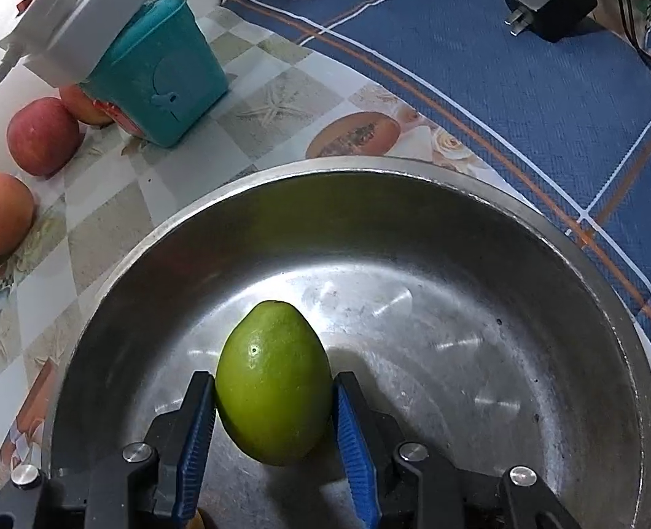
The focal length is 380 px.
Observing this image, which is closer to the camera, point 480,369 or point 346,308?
point 480,369

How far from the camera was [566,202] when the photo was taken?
0.143 metres

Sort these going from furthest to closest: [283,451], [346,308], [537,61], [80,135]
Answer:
[80,135] > [537,61] > [346,308] > [283,451]

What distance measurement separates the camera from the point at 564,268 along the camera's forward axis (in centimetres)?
10.4

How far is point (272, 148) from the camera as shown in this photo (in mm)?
200

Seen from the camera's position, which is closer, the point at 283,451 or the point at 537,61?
the point at 283,451

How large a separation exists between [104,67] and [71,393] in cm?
16.9

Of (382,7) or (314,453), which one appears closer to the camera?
(314,453)

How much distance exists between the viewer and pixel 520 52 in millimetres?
191

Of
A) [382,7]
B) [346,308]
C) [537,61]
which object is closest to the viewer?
[346,308]

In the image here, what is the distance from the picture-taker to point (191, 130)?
0.758ft

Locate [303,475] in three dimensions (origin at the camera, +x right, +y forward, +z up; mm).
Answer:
(-6, 124, -78)

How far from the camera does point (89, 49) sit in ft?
0.471

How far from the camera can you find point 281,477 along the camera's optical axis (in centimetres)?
12.5

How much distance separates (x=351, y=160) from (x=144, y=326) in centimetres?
11.3

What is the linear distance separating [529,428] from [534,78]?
186mm

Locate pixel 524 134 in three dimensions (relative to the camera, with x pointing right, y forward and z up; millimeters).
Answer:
(102, 164, 66)

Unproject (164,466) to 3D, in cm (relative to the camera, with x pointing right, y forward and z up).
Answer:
(-3.4, 6.8, -4.4)

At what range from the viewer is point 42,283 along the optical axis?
0.678ft

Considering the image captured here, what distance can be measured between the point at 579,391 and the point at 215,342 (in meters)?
0.145

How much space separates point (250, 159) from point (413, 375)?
14.1cm

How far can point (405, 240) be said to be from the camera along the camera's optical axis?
0.473 feet

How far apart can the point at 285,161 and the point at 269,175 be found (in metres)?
0.050
